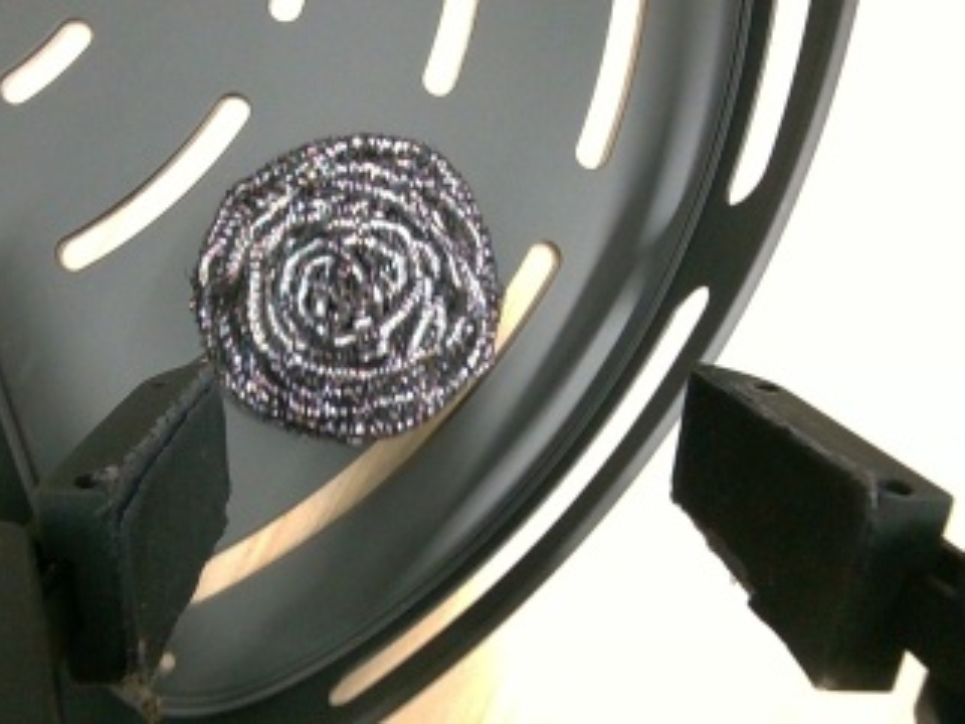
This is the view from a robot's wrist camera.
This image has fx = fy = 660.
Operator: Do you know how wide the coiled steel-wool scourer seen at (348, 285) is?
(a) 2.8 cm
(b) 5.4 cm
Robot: (b)
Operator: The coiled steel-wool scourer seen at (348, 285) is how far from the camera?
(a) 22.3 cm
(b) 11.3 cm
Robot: (b)
